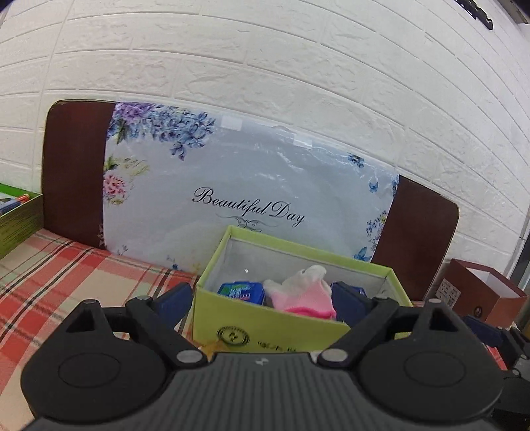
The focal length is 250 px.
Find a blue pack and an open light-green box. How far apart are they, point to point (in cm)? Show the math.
Blue pack: pixel (240, 292), depth: about 28.0 cm
Open light-green box: pixel (265, 327), depth: about 23.9 cm
Gap across the image: about 3.9 cm
Depth gap = 28.0 - 23.9 = 4.1 cm
Straight-line distance = sqrt(gap across the image^2 + depth gap^2) = sqrt(3.9^2 + 4.1^2) = 5.7 cm
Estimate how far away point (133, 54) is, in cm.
29.2
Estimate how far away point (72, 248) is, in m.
0.34
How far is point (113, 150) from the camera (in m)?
0.32
